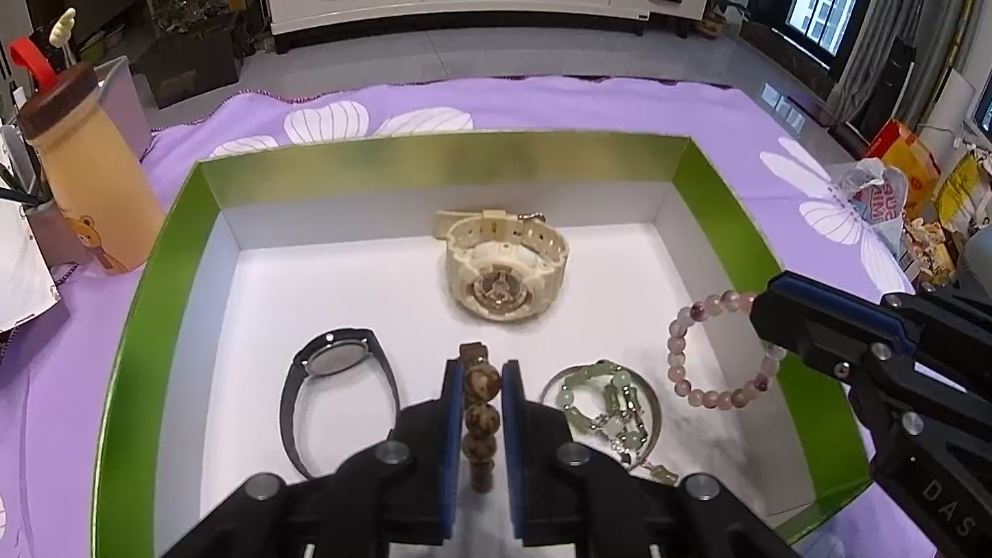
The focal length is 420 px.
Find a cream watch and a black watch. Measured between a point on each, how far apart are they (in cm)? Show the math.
Cream watch: at (504, 261), depth ~ 18.9 cm
Black watch: at (336, 351), depth ~ 17.5 cm
Offset in the image plane ~ 8.4 cm
Depth offset = 18.9 - 17.5 = 1.4 cm
Straight-line distance = sqrt(offset in the image plane**2 + depth offset**2) = sqrt(8.4**2 + 1.4**2) = 8.5 cm
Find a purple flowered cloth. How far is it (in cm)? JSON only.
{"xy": [774, 168], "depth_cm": 33.9}
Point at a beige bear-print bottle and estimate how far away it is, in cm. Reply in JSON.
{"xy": [123, 227], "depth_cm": 20.3}
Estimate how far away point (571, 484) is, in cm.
7.2
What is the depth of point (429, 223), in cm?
24.0
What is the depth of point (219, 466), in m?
0.15
